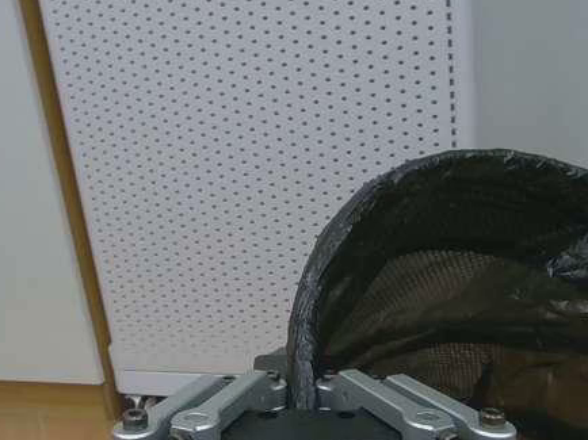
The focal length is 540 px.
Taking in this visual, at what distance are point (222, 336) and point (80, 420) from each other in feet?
1.082

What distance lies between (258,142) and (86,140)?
259mm

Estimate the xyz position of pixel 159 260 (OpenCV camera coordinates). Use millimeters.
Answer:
(-198, 60, 772)

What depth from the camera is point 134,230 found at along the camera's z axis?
2.528ft

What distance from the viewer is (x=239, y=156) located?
70.2 centimetres

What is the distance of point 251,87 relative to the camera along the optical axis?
2.218ft

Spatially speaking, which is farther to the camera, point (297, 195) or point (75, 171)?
point (75, 171)

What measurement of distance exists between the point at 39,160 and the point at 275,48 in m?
0.386

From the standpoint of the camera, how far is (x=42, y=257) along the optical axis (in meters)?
0.808

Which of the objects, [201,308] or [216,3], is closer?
[216,3]

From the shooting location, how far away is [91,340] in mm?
829

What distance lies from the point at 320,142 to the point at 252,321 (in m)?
0.271

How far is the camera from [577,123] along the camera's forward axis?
3.379 feet

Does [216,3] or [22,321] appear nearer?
[216,3]

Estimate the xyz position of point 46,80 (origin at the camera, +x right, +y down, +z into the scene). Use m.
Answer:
(-0.352, -0.199, 0.749)

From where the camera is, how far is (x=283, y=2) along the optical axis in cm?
64.1

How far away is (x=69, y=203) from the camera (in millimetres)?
785

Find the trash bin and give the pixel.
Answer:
(508, 317)
